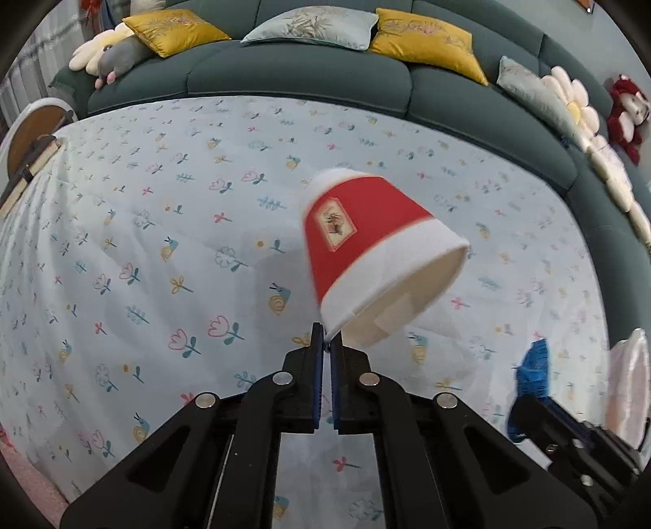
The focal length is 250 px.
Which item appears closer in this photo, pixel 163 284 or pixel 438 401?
pixel 438 401

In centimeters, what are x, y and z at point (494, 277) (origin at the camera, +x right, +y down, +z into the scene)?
(14.8, 1.1, 18.5)

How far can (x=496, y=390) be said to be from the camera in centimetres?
13.8

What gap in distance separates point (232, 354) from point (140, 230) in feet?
0.458

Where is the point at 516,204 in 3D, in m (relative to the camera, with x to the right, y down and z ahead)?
(0.239, -0.076, 0.242)

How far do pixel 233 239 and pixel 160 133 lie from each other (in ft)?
0.747

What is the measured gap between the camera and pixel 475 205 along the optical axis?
22.6 cm

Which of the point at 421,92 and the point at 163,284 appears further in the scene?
the point at 421,92

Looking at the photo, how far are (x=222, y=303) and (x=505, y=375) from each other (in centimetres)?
21.7

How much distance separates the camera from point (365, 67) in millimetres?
546

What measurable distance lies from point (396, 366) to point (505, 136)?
783 millimetres

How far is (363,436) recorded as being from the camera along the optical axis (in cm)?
12.3

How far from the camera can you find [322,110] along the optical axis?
11.19 inches

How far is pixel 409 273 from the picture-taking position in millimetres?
83

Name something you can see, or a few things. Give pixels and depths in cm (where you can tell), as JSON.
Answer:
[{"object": "flower-print sheet", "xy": [163, 244], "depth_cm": 17.1}, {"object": "whitish plastic bag", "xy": [628, 386]}, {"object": "round wooden side table", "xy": [28, 130]}, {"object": "tape", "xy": [532, 370]}, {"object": "dark green sofa", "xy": [305, 77], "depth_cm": 55.4}]

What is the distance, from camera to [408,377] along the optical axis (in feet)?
0.470

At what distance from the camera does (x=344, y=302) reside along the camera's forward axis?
0.095 metres

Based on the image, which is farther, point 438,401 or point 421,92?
point 421,92
